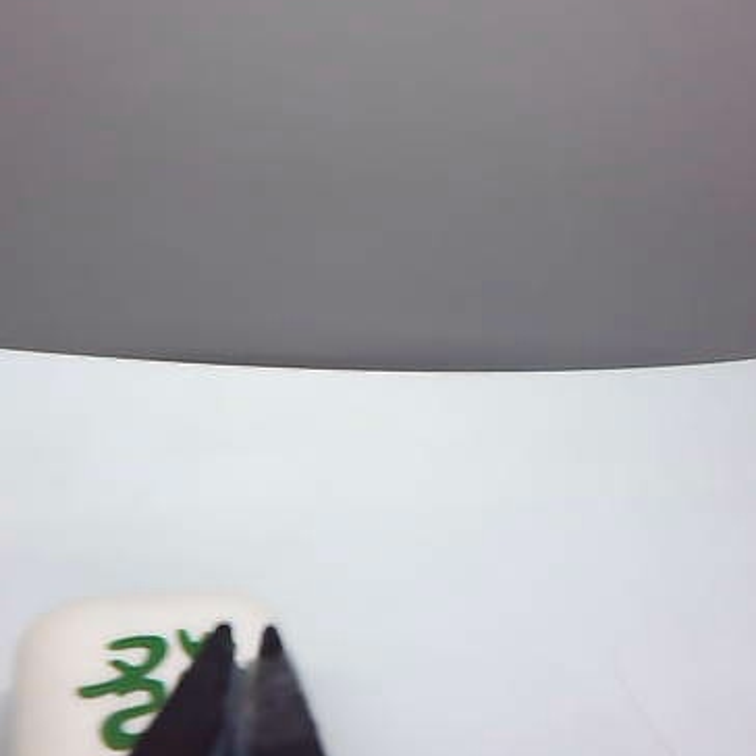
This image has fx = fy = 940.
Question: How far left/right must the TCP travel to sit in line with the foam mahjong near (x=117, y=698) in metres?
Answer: 0.053 left

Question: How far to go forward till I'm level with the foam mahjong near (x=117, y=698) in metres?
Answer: 0.112

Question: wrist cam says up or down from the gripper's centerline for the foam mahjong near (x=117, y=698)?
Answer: down

